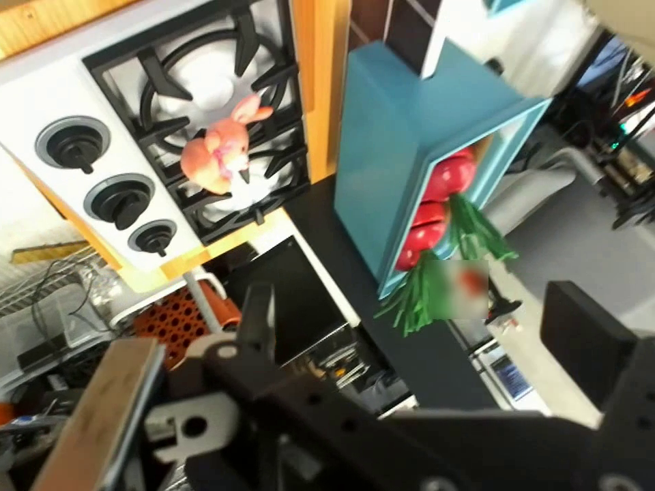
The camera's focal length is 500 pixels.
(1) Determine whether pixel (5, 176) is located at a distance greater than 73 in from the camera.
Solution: No
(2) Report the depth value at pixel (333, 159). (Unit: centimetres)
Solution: Roughly 57.5 cm
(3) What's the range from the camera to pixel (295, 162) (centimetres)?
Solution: Roughly 48.0 cm
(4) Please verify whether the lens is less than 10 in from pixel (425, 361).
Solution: No
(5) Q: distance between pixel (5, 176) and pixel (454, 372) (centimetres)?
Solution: Roughly 103.7 cm
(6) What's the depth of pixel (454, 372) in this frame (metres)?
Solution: Roughly 0.474 m
